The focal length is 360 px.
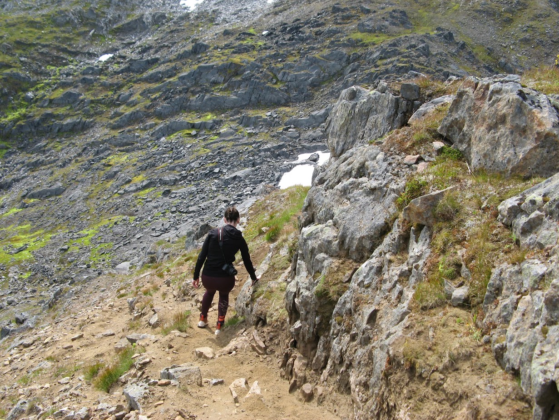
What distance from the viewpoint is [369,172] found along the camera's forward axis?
7.95 metres

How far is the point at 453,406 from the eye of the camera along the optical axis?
11.8 ft

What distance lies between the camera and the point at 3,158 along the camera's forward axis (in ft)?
202

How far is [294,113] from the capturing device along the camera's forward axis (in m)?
54.5

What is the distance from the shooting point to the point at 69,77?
255ft

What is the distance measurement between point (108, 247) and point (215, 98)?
115ft

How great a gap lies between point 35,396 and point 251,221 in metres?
12.5

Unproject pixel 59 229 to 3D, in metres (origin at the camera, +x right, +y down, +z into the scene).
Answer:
(-24.02, 2.10, 39.53)

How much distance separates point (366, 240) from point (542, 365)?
3.71 meters

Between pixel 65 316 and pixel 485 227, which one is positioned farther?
pixel 65 316

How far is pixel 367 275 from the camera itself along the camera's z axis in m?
6.00

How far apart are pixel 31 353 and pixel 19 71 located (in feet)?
300

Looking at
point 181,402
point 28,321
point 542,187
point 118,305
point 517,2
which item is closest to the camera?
point 542,187

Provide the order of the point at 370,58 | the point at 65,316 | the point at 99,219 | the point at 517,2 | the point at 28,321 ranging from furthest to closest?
the point at 517,2 → the point at 370,58 → the point at 99,219 → the point at 28,321 → the point at 65,316

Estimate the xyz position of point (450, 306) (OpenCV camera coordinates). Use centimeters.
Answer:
(212, 119, 451)

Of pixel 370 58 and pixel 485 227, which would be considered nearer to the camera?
pixel 485 227

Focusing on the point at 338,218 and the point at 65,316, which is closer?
the point at 338,218

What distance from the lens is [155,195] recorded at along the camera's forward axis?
3944cm

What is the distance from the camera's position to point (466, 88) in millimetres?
7691

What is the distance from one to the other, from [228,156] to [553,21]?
7573 cm

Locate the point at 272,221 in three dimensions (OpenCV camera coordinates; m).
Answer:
(-0.30, 0.48, 14.88)

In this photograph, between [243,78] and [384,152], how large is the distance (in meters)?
57.9

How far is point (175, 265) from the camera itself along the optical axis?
53.9 feet
